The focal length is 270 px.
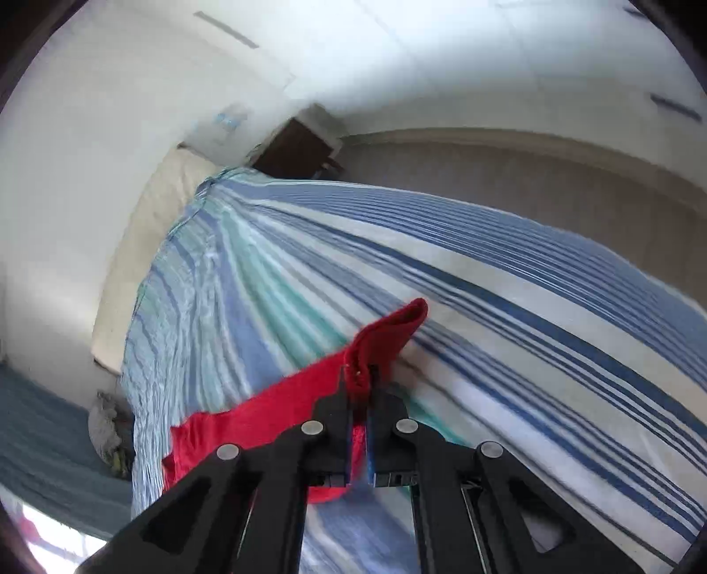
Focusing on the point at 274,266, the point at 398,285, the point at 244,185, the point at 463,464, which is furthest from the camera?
the point at 244,185

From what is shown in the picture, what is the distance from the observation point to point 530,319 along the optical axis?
0.132 metres

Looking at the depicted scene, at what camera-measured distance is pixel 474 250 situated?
0.585ft

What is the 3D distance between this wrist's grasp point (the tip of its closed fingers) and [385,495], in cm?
8.8

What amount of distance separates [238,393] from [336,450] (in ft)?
0.896

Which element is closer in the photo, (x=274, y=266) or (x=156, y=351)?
(x=274, y=266)

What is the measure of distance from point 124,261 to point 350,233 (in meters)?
1.573

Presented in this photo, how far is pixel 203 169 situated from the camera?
3.769ft

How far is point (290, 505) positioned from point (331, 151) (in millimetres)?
1495

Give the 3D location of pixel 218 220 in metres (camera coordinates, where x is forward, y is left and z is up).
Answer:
(0.996, 0.576, 0.334)

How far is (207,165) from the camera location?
3.822 feet

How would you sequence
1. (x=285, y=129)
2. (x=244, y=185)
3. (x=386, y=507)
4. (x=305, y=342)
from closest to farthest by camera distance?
(x=386, y=507) → (x=305, y=342) → (x=244, y=185) → (x=285, y=129)

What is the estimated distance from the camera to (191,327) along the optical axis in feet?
2.072

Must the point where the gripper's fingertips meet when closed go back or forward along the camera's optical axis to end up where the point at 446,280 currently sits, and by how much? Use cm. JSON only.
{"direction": "forward", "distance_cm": 5.1}

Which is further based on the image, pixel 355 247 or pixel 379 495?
pixel 355 247

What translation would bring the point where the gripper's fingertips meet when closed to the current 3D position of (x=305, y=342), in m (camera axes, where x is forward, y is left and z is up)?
(0.113, 0.048, -0.002)

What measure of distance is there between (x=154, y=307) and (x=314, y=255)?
50.22 inches

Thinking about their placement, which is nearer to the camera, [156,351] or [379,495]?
[379,495]

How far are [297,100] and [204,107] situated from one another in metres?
0.560

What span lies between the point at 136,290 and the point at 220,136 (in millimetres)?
1018

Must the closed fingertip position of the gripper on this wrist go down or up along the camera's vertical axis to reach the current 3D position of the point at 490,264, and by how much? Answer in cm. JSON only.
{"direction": "up", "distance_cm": 6.0}

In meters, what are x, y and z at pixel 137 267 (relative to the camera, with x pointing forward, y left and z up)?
(1.154, 1.232, 0.184)

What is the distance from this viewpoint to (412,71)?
1.992 feet

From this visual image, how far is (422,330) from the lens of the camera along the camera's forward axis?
171mm

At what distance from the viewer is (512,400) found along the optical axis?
0.119 m

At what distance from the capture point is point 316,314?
0.816ft

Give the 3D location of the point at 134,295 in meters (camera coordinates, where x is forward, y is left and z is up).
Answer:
(1.183, 1.287, 0.031)
